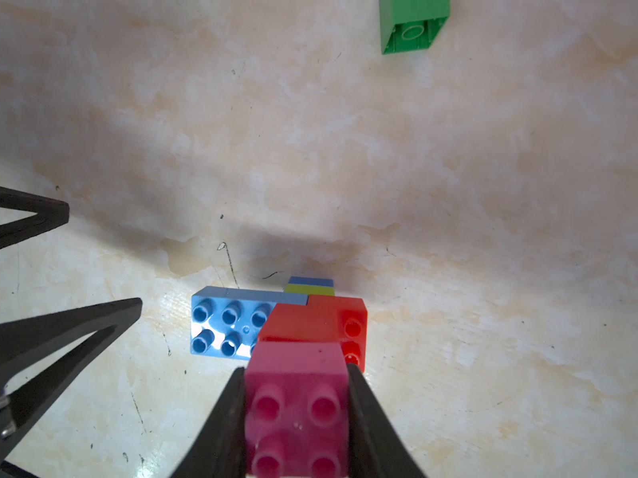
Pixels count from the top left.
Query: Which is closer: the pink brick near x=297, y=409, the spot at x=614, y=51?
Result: the pink brick near x=297, y=409
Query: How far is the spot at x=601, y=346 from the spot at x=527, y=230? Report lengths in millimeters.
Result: around 88 millimeters
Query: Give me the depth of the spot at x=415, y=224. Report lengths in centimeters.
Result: around 19.6 centimeters
